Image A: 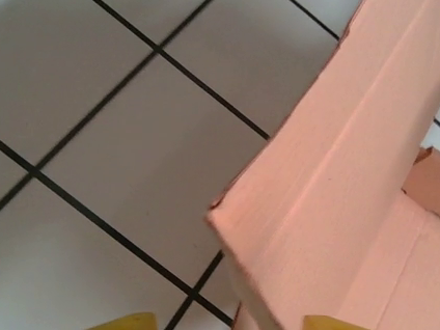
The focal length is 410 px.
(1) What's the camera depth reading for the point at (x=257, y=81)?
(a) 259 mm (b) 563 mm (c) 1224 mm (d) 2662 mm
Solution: a
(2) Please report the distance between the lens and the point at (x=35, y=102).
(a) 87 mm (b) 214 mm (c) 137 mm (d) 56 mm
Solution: b
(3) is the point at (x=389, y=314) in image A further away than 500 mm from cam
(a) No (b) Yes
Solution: a
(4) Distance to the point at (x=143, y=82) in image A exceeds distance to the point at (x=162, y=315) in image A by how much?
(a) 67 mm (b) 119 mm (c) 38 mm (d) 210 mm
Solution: c
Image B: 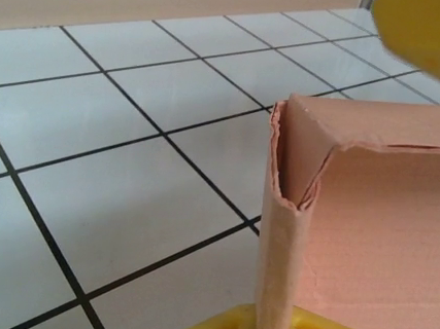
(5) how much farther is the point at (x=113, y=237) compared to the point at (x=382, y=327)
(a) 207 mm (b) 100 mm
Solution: b
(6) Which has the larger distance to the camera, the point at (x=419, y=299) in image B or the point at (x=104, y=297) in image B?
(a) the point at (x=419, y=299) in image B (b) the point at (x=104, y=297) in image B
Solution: b
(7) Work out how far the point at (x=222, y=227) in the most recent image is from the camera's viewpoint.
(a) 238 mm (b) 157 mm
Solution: a
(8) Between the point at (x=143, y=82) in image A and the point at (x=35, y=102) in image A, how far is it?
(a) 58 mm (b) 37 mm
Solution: a
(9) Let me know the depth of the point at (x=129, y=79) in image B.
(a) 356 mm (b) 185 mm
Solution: a
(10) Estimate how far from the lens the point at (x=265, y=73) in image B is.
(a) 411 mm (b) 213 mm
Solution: a
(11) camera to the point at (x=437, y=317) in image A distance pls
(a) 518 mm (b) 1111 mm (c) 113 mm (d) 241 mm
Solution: d
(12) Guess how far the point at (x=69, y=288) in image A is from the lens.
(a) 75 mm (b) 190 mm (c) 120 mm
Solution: b
